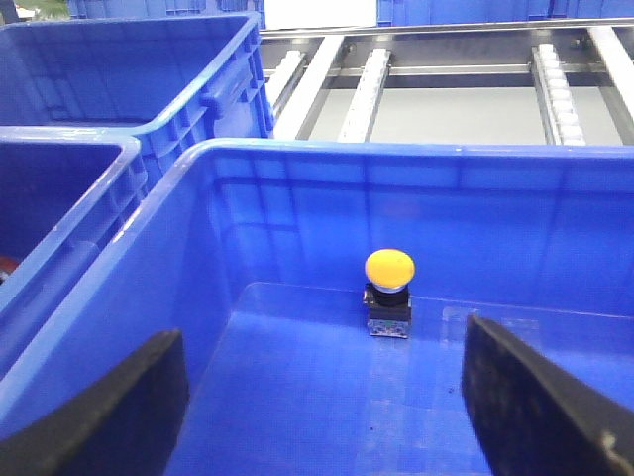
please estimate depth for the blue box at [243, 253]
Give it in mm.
439 mm, roughly.
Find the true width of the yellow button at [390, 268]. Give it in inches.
It's about 1.4 in across.
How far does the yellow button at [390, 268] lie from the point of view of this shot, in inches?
Estimated at 14.3 in.
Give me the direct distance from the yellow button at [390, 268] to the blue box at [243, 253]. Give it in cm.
Straight line: 14.4 cm.
